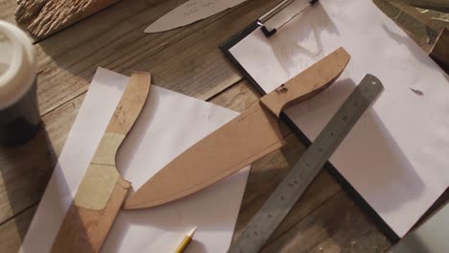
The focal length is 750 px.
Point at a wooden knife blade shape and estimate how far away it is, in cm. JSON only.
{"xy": [237, 138], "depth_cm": 90.6}
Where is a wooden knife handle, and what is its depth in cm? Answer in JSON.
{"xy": [307, 82], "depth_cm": 93.0}
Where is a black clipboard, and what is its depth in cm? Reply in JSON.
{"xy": [304, 139], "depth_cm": 93.4}
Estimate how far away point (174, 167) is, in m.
0.897
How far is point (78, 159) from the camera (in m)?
0.911
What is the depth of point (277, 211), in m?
0.892
